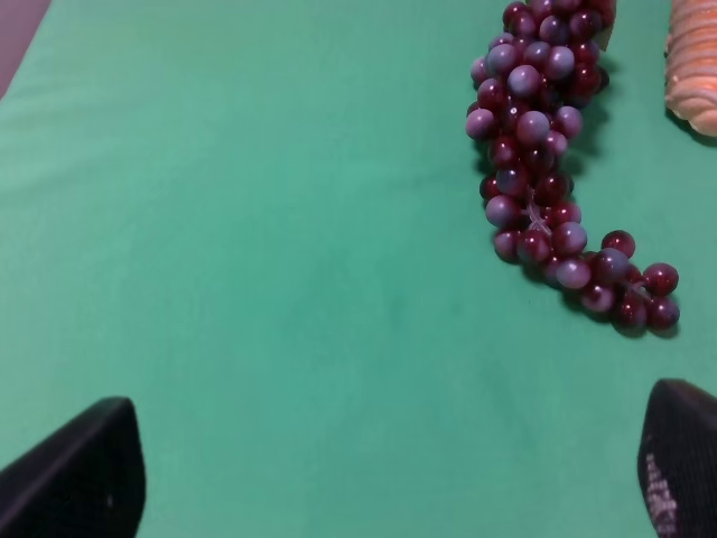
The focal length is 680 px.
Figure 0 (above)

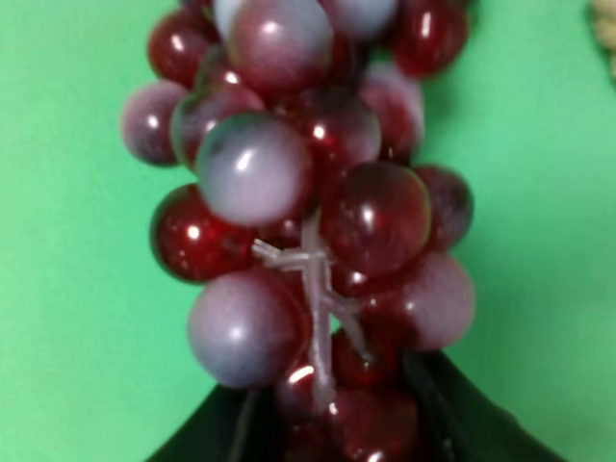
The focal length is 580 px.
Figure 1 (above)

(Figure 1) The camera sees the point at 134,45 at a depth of 18.7 cm.
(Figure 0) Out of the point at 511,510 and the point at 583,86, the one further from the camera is the point at 583,86.
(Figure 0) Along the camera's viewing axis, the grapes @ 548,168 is 40.2 cm out.
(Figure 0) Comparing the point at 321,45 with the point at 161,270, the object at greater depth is the point at 321,45.
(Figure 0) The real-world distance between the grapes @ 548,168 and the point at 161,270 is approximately 23.2 cm.
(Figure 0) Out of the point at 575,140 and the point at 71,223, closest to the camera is the point at 71,223.
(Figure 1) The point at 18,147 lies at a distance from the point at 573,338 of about 21.1 cm.
